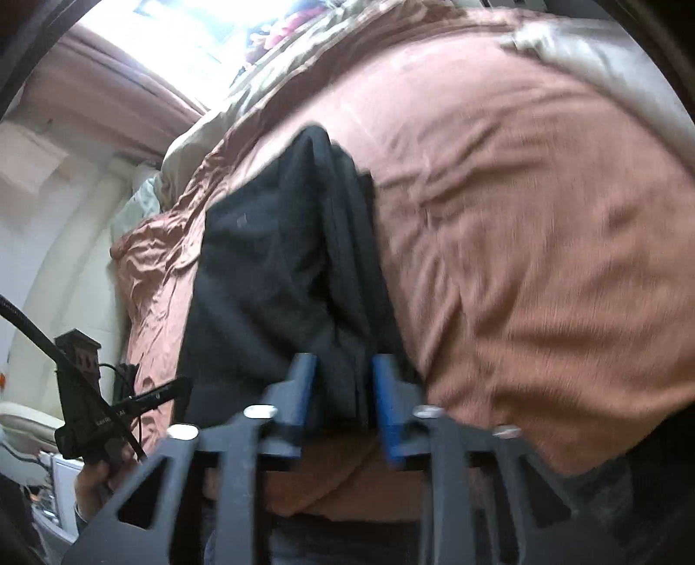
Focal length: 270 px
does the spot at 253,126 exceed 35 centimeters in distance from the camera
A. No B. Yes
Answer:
B. Yes
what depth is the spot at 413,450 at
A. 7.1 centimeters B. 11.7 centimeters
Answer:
A. 7.1 centimeters
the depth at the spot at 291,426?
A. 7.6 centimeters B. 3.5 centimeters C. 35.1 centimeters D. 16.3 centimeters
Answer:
A. 7.6 centimeters
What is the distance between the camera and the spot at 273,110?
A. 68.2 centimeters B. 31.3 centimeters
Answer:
A. 68.2 centimeters
